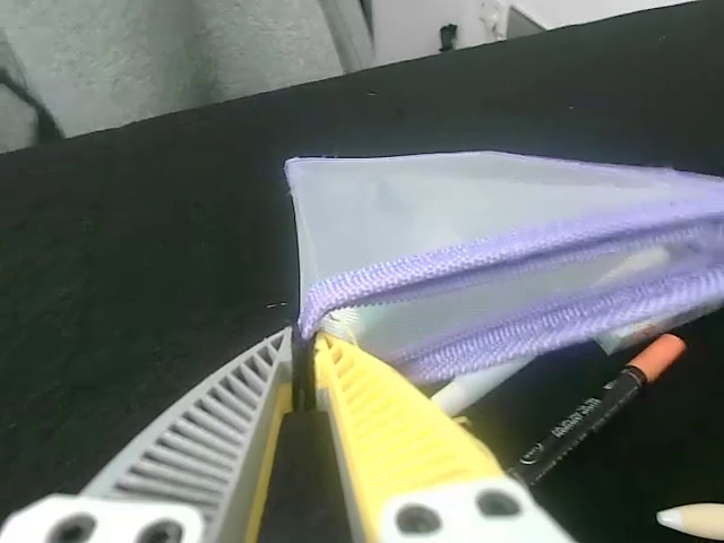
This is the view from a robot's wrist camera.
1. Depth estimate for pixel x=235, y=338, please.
Looks like 270mm.
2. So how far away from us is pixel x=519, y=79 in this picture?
It's roughly 362mm from the lens.
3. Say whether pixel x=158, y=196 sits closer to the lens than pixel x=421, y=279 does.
No
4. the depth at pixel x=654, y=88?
The depth is 342mm.
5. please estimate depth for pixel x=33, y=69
Estimated at 361mm.
